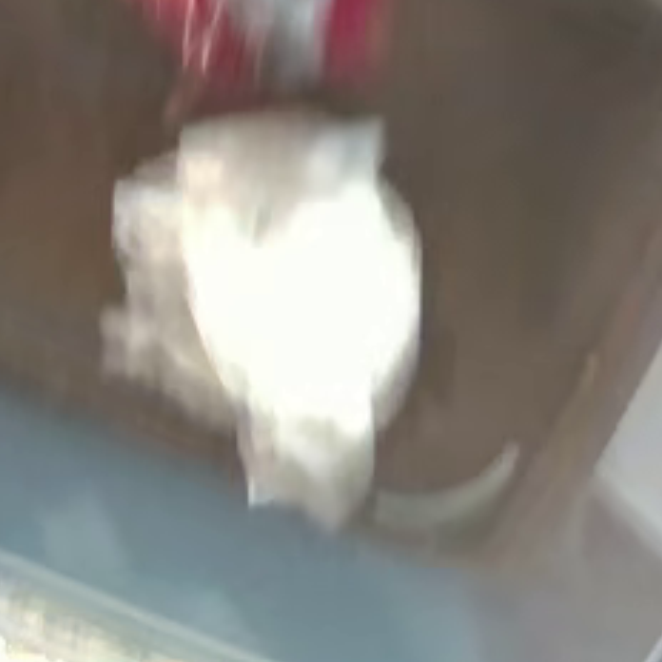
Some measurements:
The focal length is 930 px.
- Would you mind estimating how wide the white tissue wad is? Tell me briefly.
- Probably around 0.076 m.
